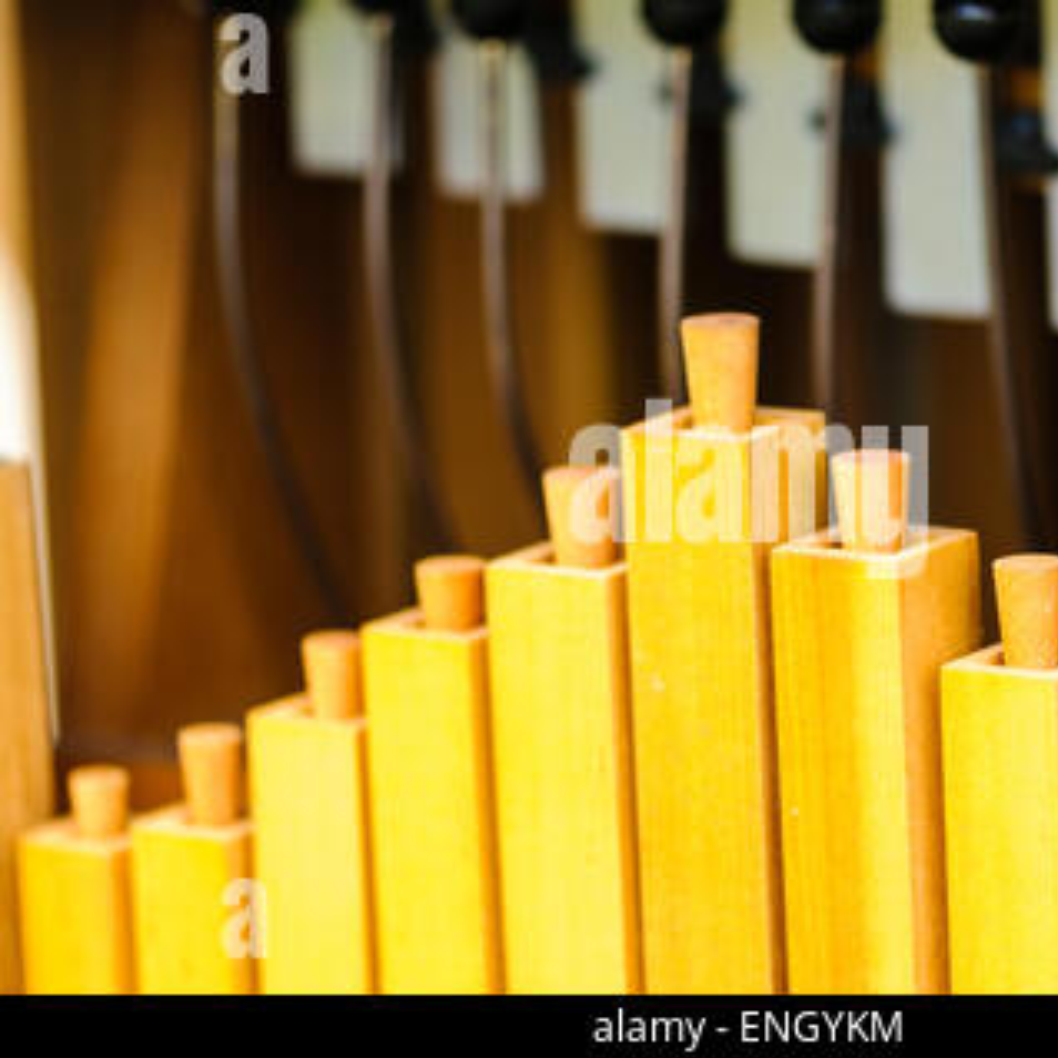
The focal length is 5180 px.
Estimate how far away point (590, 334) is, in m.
1.42
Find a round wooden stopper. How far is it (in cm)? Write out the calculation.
Location: (723, 370)
Edge pixels: (720, 314), (726, 430)
Apparent size = sqrt((726 - 720)**2 + (430 - 314)**2) = 116 px
Actual size ~ 2.4 cm
Distance = focal length * actual size / apparent size = 5180 * 2.4 / 116 = 107.2 cm
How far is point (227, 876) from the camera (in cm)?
120.4
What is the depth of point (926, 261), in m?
1.28
